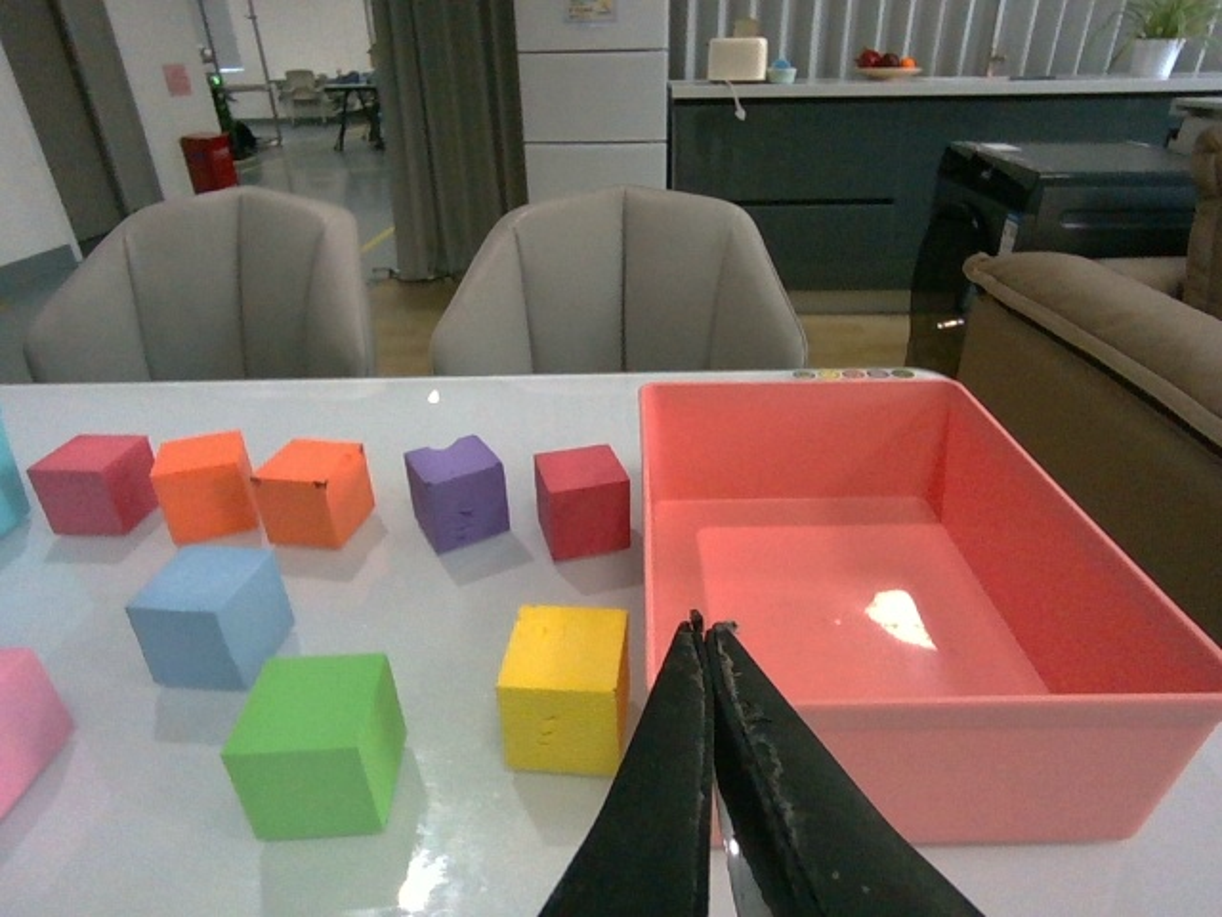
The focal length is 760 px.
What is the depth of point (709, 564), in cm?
55.0
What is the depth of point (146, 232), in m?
1.025
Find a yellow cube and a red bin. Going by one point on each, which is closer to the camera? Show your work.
Yellow cube: pixel (568, 690), depth: about 36.4 cm
Red bin: pixel (1070, 767), depth: about 32.2 cm
Depths: 32.2 < 36.4
Closer to the camera: red bin
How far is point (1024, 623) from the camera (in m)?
0.463
